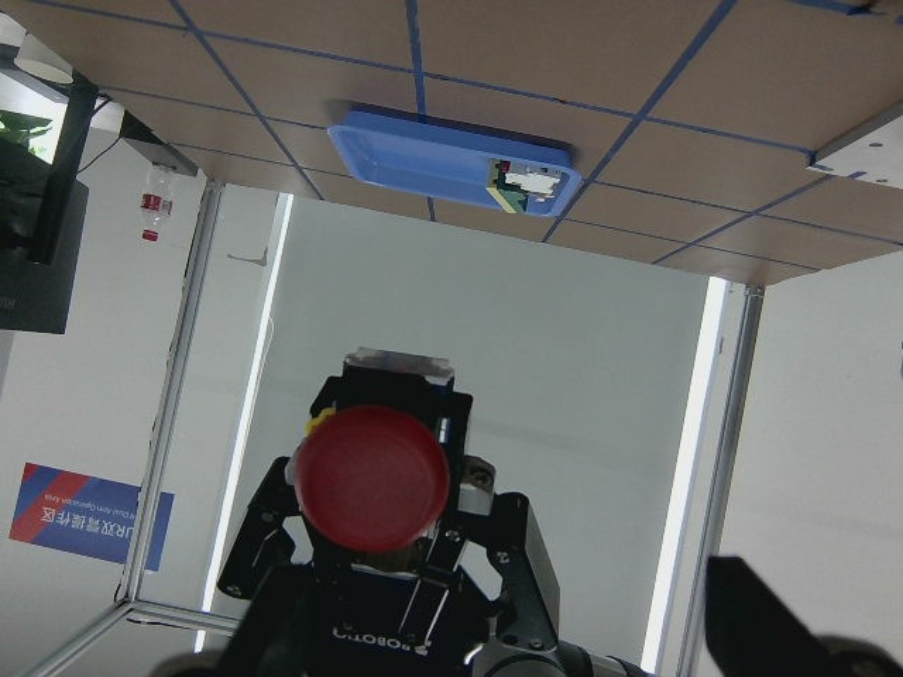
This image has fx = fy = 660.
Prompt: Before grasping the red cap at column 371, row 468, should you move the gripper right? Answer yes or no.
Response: no

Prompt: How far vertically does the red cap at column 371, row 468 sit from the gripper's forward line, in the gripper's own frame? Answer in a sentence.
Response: Looking through the wrist camera, the vertical separation between the gripper's forward line and the red cap at column 371, row 468 is 2.6 cm up.

